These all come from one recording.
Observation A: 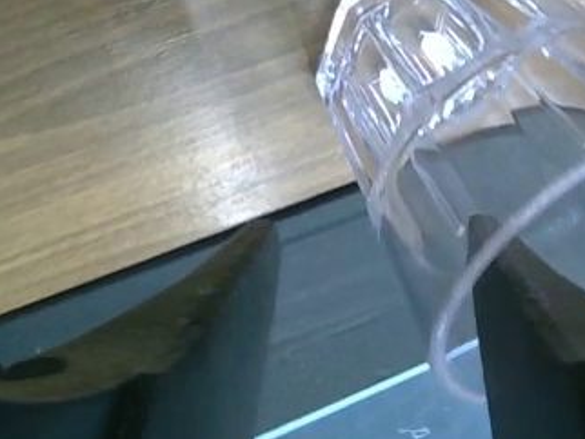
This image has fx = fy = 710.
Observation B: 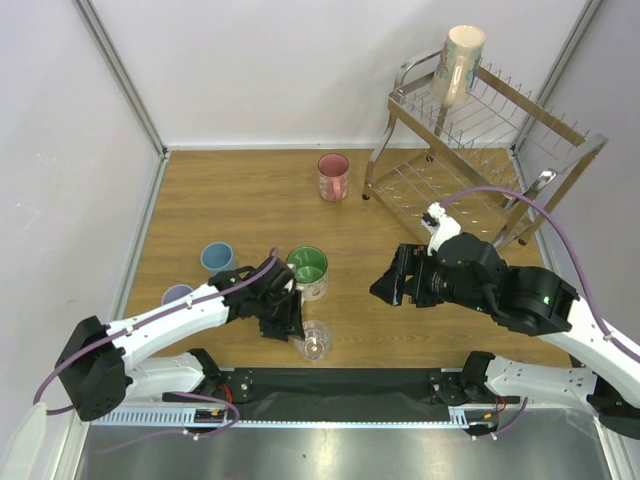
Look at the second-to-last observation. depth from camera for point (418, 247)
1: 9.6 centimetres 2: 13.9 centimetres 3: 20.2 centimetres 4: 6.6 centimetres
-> 2
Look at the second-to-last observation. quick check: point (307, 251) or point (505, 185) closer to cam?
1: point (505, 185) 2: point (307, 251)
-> 1
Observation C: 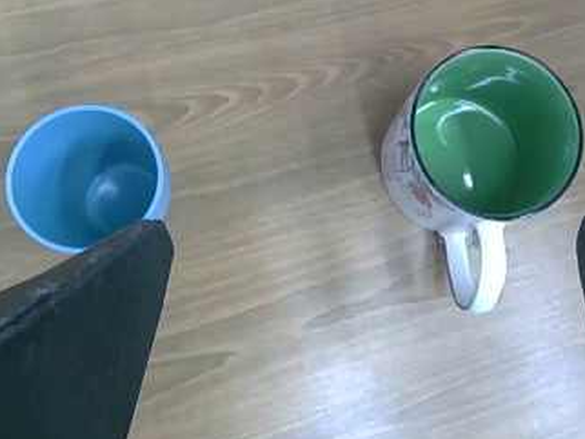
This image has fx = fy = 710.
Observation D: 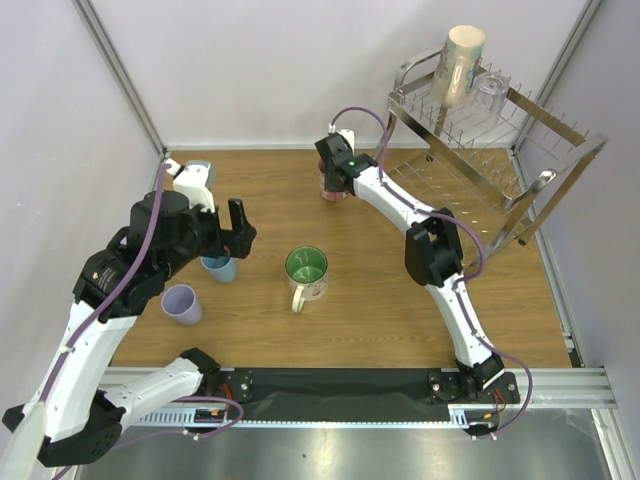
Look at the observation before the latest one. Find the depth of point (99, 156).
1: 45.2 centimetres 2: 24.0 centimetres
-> 1
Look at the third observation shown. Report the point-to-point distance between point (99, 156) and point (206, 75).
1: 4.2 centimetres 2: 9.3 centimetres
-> 2
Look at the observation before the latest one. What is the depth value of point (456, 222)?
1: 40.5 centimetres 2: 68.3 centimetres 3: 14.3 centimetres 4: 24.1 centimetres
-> 1
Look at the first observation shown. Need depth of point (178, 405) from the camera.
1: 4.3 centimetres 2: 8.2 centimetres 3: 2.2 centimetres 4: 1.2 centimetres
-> 2
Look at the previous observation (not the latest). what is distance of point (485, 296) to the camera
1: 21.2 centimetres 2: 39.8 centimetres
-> 2
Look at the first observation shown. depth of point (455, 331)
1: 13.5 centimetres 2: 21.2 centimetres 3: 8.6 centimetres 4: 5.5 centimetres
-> 1
